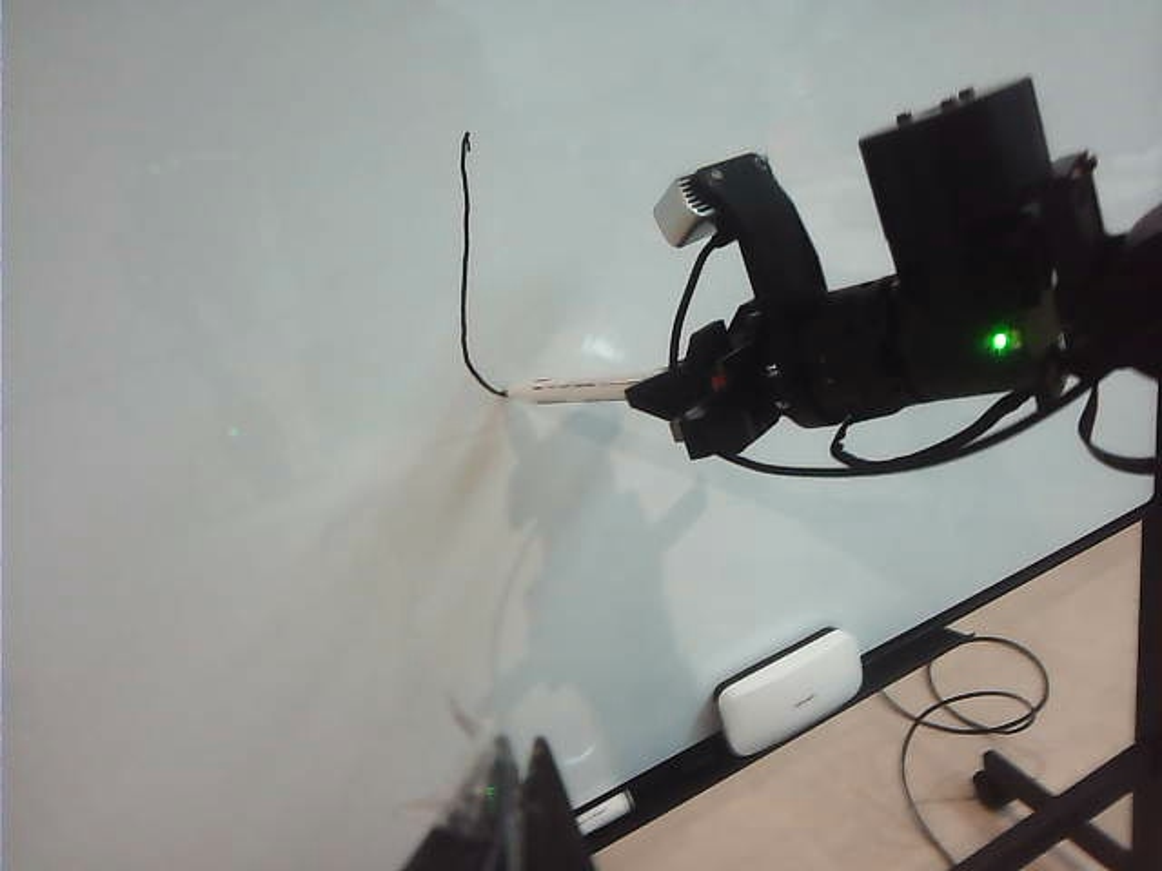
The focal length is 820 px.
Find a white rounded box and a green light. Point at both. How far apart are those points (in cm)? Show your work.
White rounded box: at (790, 690), depth ≈ 65.9 cm
Green light: at (997, 338), depth ≈ 29.5 cm
Difference across the image ≈ 23.8 cm
Depth difference = 65.9 - 29.5 = 36.4 cm
Distance = √(difference across the image² + depth difference²) = √(23.8² + 36.4²) = 43.5 cm
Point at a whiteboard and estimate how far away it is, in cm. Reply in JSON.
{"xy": [238, 456], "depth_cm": 46.9}
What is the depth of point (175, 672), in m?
0.49
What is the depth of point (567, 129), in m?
0.49
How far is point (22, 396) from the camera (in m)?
0.42
